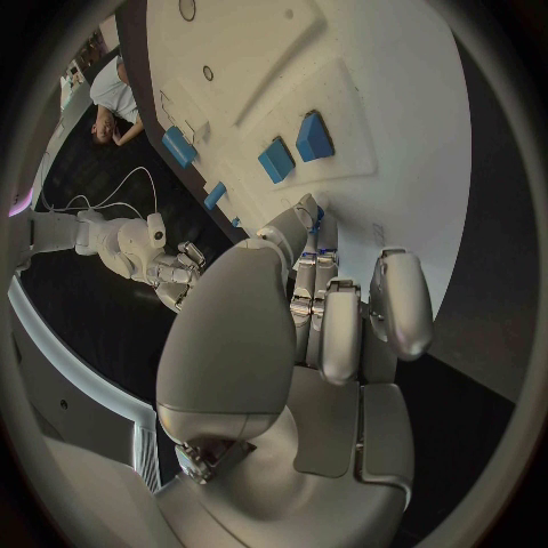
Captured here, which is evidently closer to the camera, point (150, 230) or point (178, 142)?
point (178, 142)

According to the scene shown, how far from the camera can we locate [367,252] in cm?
12.8

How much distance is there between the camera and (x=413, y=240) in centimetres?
8.1

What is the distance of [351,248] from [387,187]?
0.071 m

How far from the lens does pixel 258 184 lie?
0.565ft

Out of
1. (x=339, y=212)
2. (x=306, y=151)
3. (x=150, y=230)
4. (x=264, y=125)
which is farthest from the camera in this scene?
(x=150, y=230)

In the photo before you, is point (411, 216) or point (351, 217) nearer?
point (411, 216)

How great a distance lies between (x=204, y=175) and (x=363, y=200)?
295 mm

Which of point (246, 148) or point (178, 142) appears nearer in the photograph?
point (246, 148)

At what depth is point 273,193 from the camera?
168mm

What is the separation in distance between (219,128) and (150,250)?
0.800 feet

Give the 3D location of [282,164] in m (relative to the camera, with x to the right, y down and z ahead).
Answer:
(0.005, -0.062, 0.099)

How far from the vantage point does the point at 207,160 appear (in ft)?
0.707

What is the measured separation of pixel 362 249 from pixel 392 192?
2.42 inches

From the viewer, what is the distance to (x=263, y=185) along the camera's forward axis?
0.167 meters

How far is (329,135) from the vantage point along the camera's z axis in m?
0.071

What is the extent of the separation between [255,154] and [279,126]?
0.045 meters

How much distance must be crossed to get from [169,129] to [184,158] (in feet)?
0.164

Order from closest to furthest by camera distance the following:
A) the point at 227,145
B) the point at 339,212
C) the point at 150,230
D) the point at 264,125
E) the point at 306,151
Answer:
the point at 306,151 → the point at 264,125 → the point at 339,212 → the point at 227,145 → the point at 150,230

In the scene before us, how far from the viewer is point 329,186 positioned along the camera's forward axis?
0.107m

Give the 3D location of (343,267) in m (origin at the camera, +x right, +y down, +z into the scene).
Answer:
(0.082, -0.007, 0.178)

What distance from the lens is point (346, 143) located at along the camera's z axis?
6.8 centimetres

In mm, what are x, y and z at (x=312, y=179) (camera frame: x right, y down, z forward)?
(27, -56, 104)
